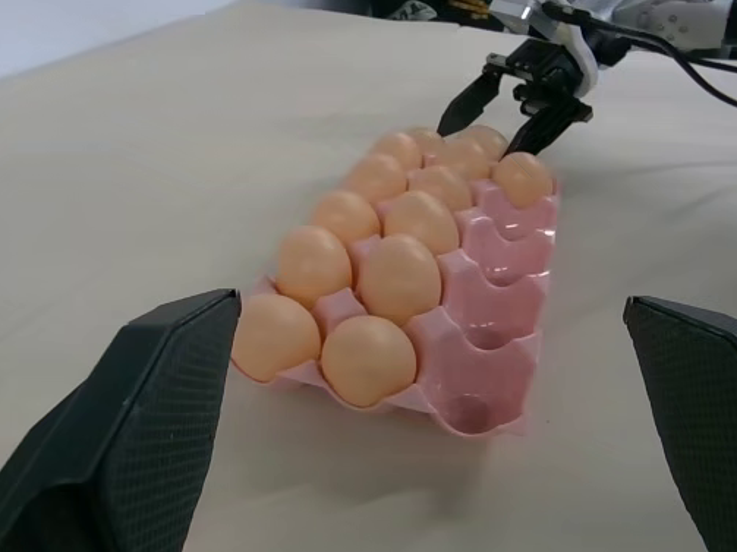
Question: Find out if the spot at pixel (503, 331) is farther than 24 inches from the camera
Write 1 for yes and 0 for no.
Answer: 0

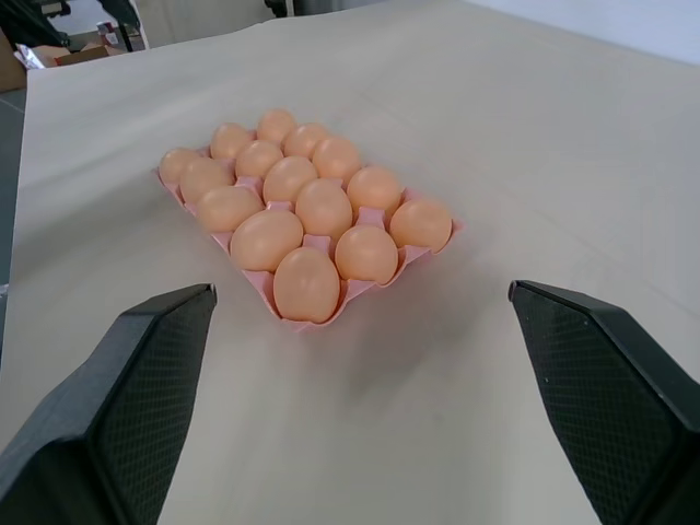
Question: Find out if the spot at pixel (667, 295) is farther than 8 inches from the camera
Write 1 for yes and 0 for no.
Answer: 1

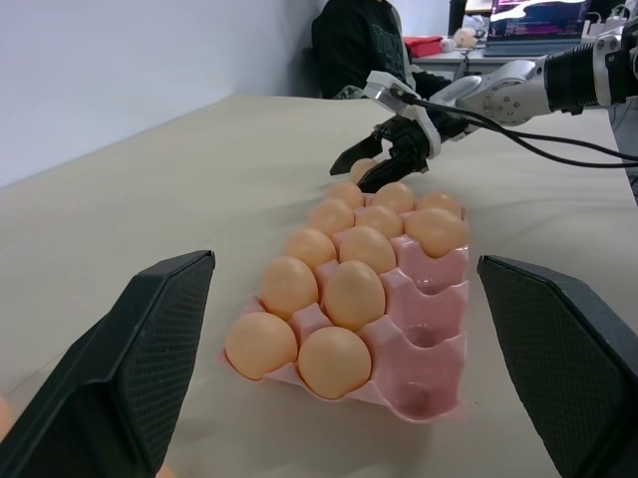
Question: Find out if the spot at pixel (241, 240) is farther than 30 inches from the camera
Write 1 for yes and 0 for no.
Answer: 0

